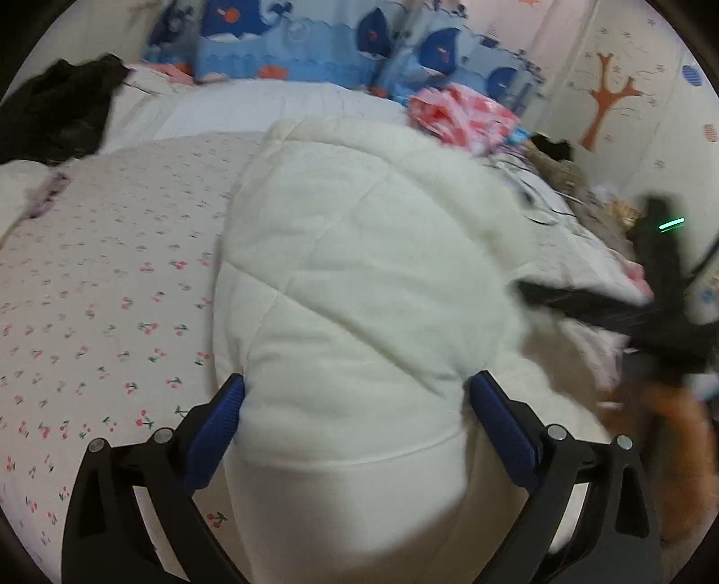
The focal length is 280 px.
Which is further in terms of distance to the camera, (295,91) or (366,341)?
(295,91)

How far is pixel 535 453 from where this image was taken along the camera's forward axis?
6.4 centimetres

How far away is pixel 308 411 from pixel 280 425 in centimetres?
1.3

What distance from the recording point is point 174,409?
0.167 m

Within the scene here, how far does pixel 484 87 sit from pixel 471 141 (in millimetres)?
595

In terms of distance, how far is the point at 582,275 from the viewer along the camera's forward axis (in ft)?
1.631

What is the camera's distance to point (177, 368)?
0.185 meters

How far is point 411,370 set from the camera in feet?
0.387

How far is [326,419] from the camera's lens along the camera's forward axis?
102mm

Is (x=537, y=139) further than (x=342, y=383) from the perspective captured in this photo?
Yes

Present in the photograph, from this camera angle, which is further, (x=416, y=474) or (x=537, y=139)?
(x=537, y=139)

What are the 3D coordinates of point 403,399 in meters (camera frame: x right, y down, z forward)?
(0.018, 0.041, 0.111)

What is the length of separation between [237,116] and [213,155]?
216mm

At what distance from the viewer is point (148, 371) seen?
0.173 meters

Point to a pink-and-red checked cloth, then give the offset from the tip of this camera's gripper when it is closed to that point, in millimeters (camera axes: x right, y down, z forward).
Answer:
(463,112), offset (353, -686, 614)

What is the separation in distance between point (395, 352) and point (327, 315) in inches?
1.35

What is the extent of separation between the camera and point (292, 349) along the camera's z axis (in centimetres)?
11.7

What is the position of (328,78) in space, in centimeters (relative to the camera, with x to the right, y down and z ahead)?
(-11.6, -81.5, 76.5)

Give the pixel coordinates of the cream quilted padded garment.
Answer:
(359, 279)
